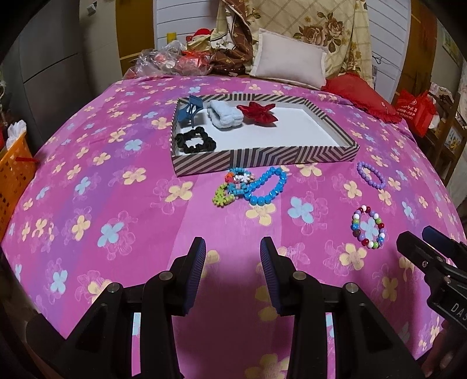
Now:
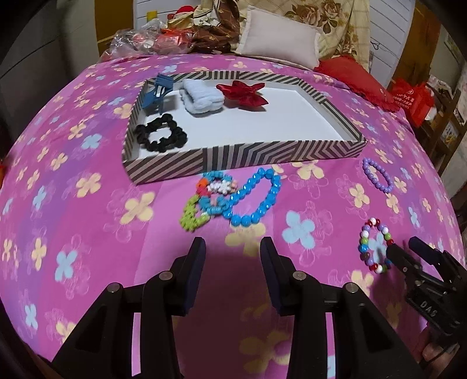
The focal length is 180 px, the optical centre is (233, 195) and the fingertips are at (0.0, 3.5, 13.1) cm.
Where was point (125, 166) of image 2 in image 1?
[173, 160]
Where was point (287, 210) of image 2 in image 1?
[292, 196]
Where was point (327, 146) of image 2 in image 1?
[323, 151]
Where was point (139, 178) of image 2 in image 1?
[181, 171]
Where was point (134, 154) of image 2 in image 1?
[176, 154]
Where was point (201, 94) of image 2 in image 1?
[225, 112]
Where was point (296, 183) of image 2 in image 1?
[299, 179]
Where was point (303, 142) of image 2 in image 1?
[303, 147]
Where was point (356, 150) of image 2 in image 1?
[350, 155]
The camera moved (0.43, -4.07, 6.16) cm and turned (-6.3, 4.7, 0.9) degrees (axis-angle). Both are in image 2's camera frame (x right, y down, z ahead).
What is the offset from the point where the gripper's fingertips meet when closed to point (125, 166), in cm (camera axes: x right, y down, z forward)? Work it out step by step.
Same point in image 1: (173, 160)
Lens distortion: too large to triangulate
Depth ≈ 14.3 cm
Right of the camera ≈ -10.0 cm
Down from the camera ≈ -2.7 cm
From the fingertips = (right, down, depth) - fingertips = (-10.0, -2.7, 14.3) - (0.0, 3.5, 13.1) = (-10.0, -6.2, 1.2) cm
Would the fingertips close on that exact spot? no
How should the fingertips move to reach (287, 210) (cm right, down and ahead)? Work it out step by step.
Same point in image 1: (292, 196)
Lens distortion: small
Corrected for the turn = (292, 196) rotated by (6.3, -4.7, -0.9) degrees = (276, 176)
Parallax in y = 176 - 210 = -34 px
Pixels from centre = 176 - 195 = -19 px
Depth = (focal length · move down - pixels from centre · move ahead) / parallax = (180 · (-4.07) - (-19) · 6.16) / (-34) = (-732.6 - (-117.04)) / (-34) = -615.56 / (-34) = 18.1 cm
Right of the camera ≈ 5.6 cm
Down from the camera ≈ 1.6 cm
From the fingertips = (right, down, depth) - fingertips = (5.6, 1.6, 18.1) - (0.0, 3.5, 13.1) = (5.6, -1.9, 5.0) cm
Would the fingertips close on that exact spot? no
